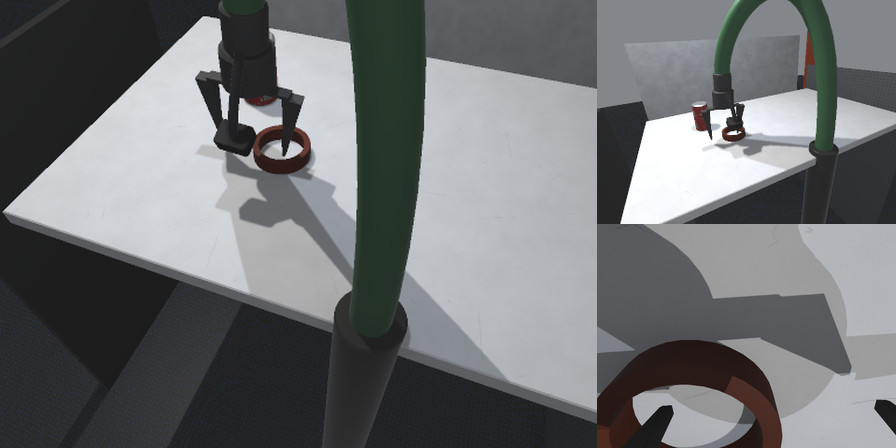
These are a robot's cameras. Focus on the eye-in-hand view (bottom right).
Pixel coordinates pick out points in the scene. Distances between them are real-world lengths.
I want to know how far point x=865, y=266 is from point x=726, y=298.
2.6 inches
Tell me the distance between point x=818, y=328 and point x=857, y=231.
1.8 inches
Say how far point x=792, y=432 is from point x=795, y=387.
1.5 inches
Quick sanity check: point x=795, y=387 more than 7.2 inches out from the camera? Yes or no?
no
closer one? point x=726, y=298 / point x=792, y=432
point x=726, y=298
